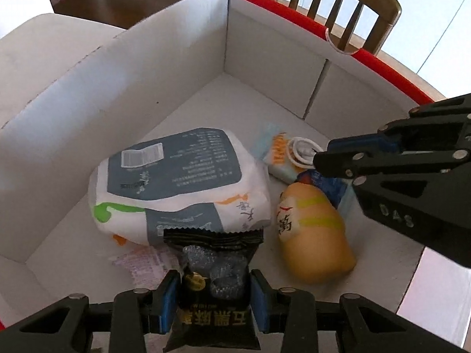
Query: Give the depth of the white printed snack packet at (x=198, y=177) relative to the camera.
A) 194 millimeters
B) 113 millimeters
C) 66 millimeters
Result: A
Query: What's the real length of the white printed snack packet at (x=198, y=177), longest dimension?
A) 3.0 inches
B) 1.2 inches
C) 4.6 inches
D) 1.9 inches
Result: C
